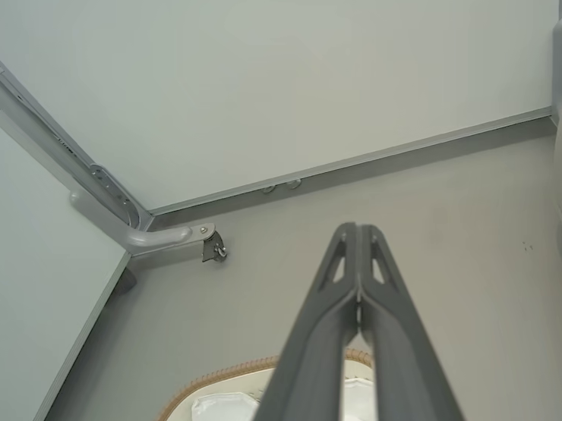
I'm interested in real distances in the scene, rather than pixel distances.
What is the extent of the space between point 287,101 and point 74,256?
502mm

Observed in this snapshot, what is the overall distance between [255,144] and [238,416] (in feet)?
1.64

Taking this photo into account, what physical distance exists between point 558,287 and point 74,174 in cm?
90.4

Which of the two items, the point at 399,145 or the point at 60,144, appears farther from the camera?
the point at 60,144

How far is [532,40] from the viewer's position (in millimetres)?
539

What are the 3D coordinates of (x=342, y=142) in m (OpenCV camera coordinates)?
(0.126, -0.139, 0.745)

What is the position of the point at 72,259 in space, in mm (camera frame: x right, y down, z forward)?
(-389, 93, 770)

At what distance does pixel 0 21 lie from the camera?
69.4cm

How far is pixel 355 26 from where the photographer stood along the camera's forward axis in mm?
585

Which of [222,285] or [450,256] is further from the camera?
[222,285]

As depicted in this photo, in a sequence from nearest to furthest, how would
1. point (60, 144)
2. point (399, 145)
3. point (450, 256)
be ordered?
point (450, 256) → point (399, 145) → point (60, 144)

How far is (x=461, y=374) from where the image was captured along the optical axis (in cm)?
45.9

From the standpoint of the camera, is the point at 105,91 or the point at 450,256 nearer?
the point at 450,256

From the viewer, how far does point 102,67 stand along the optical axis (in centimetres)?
72.5

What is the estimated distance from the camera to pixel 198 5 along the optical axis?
0.61m

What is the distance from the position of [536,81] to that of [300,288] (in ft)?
1.85

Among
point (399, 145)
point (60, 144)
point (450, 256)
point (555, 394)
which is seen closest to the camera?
point (555, 394)

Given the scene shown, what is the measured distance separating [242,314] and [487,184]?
0.52 meters

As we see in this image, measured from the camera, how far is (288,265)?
746 mm

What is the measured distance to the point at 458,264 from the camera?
568 millimetres

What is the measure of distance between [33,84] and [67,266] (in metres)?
0.36

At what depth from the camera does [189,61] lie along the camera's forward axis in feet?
2.25

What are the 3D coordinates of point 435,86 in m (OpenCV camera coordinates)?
(0.274, -0.222, 0.625)
